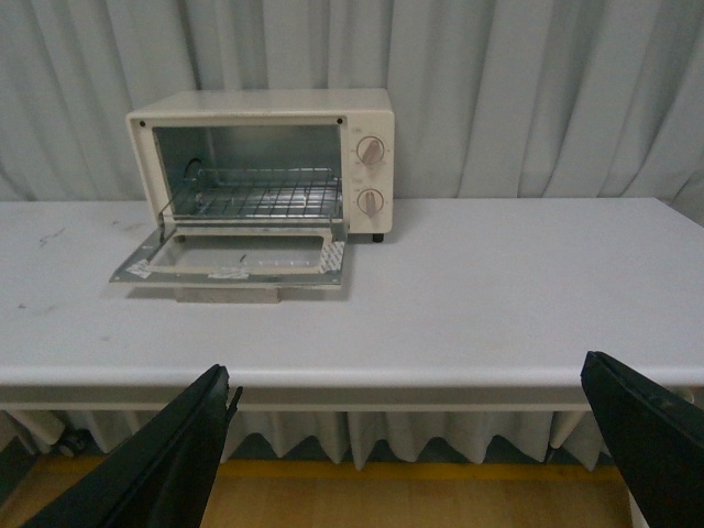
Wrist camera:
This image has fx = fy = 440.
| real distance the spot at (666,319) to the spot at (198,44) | 78.4 cm |
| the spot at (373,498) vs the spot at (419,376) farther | the spot at (373,498) |
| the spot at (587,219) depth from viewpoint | 76.8 cm |
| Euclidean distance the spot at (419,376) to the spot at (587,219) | 50.4 cm |
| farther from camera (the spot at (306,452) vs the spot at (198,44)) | the spot at (306,452) |
